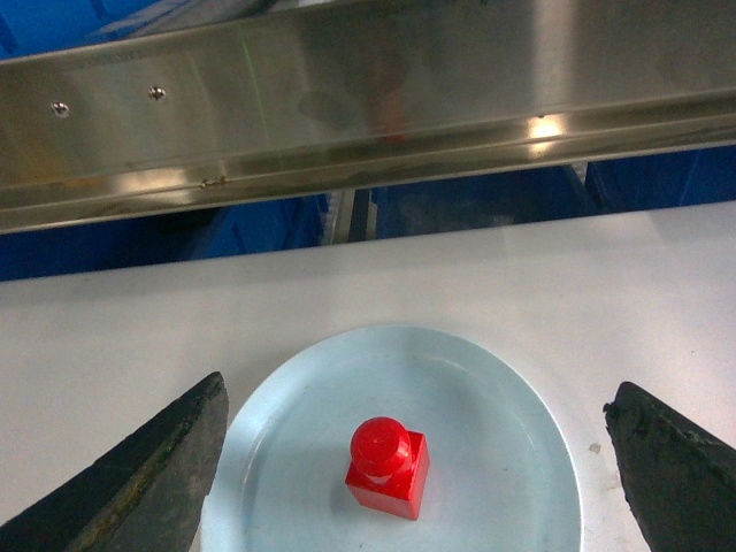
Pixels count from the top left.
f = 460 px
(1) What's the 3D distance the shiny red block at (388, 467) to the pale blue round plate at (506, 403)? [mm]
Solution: 91 millimetres.
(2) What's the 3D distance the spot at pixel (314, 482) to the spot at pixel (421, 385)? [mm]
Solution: 79 millimetres.
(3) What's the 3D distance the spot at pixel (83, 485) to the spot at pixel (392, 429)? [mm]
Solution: 142 millimetres.
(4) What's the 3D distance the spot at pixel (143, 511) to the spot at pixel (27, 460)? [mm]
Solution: 294 millimetres.
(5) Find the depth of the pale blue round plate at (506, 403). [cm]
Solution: 24.9 centimetres.
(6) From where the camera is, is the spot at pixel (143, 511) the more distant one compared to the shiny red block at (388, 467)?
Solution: No.
